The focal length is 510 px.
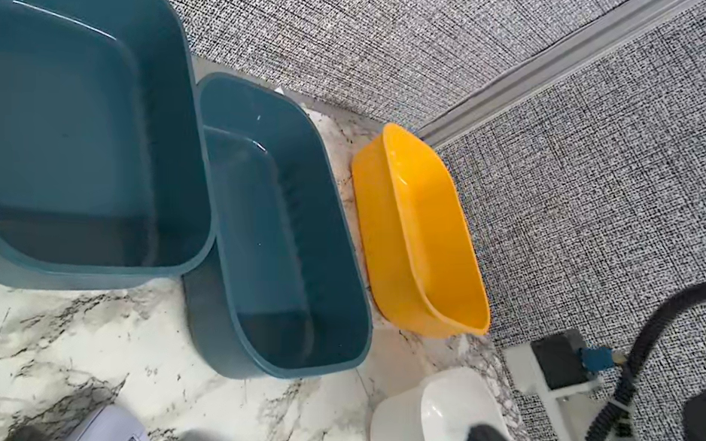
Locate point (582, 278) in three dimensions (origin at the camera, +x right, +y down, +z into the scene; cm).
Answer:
(30.4, 6.9, 80.1)

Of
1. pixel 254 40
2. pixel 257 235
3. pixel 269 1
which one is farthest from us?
pixel 254 40

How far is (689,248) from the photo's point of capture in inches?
29.18

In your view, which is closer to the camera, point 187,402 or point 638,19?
point 187,402

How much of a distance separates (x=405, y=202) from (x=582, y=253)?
0.258 metres

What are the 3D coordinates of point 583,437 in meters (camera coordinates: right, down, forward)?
(0.134, 0.121, 0.364)

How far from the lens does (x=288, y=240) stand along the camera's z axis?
1.617 ft

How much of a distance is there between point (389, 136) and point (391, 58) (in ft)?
0.353

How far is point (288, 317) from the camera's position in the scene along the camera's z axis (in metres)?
0.460

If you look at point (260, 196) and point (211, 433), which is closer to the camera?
point (211, 433)

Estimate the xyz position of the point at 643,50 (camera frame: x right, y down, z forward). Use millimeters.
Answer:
(381, -224, 769)

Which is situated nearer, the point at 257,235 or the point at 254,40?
the point at 257,235

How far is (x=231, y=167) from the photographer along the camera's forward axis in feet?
1.541

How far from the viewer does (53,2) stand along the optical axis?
34.4 centimetres

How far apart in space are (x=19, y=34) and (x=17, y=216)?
140mm

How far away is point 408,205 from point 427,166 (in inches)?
2.25

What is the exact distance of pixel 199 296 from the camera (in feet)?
1.159

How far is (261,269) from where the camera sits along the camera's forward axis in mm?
454

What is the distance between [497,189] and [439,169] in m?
0.168

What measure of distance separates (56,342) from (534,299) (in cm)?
69.5

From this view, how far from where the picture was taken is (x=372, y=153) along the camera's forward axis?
24.43 inches

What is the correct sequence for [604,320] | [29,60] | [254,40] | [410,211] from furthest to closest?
[604,320] → [410,211] → [254,40] → [29,60]

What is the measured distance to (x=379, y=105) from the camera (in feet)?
2.588
